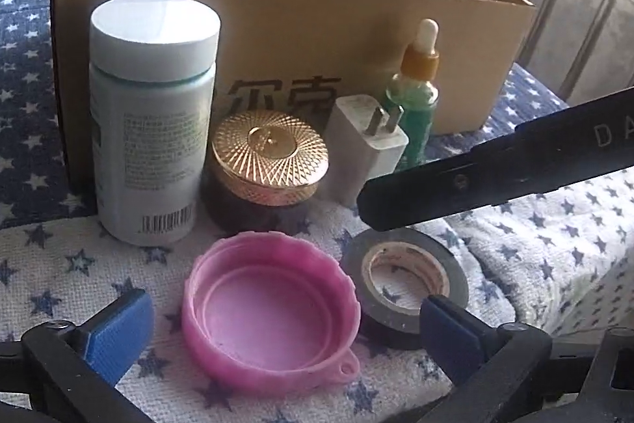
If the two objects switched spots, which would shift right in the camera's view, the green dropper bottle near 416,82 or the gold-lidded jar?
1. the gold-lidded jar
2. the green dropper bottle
1
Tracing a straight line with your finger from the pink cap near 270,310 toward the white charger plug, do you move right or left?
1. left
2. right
2
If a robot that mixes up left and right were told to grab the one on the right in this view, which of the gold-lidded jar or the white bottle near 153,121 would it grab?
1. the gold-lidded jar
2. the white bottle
2
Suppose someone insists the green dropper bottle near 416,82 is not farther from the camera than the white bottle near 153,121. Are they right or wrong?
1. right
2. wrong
2
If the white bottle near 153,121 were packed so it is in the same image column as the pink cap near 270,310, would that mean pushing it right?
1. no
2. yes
2
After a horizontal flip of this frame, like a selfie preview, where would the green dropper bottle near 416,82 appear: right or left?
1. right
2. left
2
